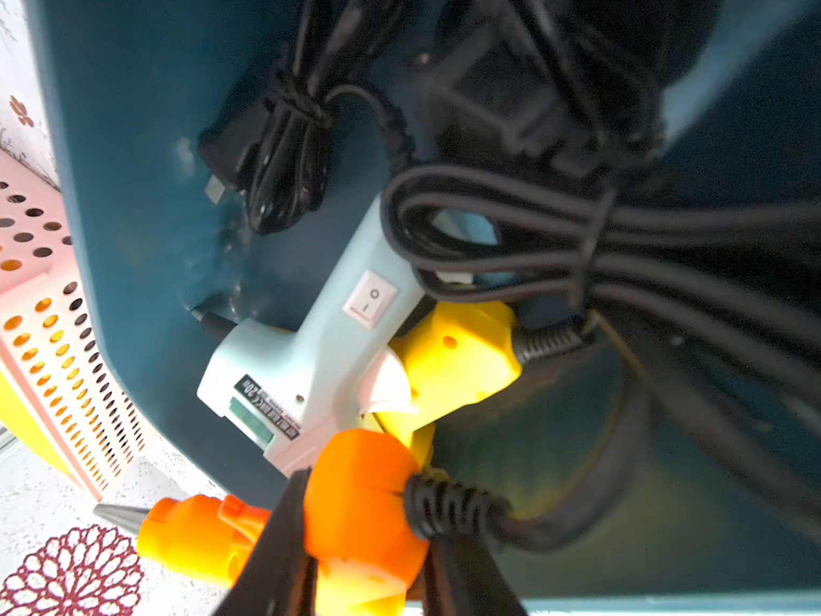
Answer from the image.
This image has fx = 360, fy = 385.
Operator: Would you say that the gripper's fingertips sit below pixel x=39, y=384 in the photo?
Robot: Yes.
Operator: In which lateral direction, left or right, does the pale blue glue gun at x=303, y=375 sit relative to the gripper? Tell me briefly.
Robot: Easy: left.
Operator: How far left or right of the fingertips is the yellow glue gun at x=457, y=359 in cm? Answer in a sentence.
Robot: My estimate is 2.8 cm to the right.
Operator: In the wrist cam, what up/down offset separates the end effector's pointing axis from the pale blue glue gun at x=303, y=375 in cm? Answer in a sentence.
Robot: Offset is 1.2 cm up.
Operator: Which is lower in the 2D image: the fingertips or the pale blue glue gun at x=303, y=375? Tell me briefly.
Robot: In the 2D image, the fingertips appear lower than the pale blue glue gun at x=303, y=375.
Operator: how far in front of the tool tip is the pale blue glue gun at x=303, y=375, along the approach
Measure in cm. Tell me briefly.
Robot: Something like 3.0 cm.
